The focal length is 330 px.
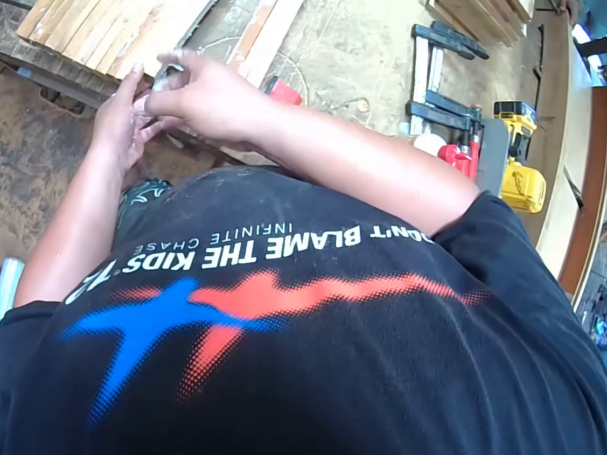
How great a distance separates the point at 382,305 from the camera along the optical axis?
0.630ft

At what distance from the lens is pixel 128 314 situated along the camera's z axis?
0.566ft

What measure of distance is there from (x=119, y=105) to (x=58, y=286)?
0.751 feet

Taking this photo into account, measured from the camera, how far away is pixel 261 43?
412 mm

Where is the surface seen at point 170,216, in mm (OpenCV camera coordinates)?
(-116, -10, 275)

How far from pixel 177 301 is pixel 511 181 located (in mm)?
640

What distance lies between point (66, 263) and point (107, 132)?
16.4 centimetres

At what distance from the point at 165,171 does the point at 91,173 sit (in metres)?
0.999

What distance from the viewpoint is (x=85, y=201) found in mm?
317

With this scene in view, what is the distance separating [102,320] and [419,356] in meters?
0.185

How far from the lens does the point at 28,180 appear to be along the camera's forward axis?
3.308 ft

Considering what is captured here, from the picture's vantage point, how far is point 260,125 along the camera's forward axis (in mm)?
275

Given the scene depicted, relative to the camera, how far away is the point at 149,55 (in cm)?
35.8

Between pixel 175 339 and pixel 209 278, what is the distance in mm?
61

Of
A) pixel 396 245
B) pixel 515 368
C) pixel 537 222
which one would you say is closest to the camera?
pixel 515 368

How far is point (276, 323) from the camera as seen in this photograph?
18.8cm

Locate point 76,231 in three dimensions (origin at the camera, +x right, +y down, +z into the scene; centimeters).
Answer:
(-24.6, 0.4, 30.2)

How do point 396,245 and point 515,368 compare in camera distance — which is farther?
point 396,245

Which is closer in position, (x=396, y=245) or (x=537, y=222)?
(x=396, y=245)

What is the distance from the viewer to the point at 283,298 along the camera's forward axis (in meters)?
0.208

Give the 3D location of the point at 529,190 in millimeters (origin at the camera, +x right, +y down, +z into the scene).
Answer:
(449, -72, 536)

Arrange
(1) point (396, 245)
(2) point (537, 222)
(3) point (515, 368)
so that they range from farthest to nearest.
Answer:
(2) point (537, 222) > (1) point (396, 245) > (3) point (515, 368)
